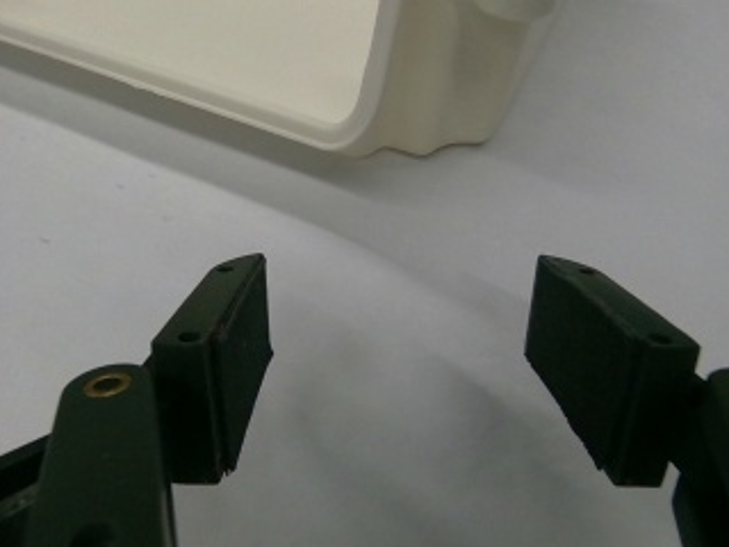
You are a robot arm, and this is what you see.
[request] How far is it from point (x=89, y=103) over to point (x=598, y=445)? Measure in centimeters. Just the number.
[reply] 19.3
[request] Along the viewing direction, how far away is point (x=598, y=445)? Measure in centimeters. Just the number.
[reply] 7.7
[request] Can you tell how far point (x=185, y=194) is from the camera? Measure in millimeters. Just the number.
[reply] 153
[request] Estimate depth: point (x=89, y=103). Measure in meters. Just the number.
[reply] 0.179
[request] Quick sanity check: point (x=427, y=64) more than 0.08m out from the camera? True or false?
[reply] True
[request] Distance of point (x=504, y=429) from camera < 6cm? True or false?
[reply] False
